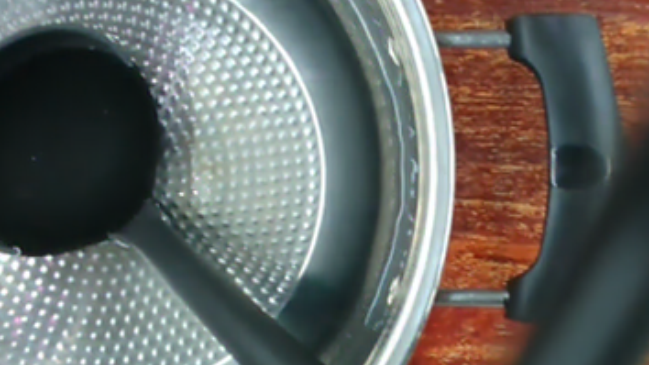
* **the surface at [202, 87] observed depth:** 36.7 centimeters
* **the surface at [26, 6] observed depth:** 36.8 centimeters
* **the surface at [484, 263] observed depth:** 37.8 centimeters
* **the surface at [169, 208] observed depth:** 36.5 centimeters
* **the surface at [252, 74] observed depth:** 36.7 centimeters
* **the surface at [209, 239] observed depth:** 36.5 centimeters
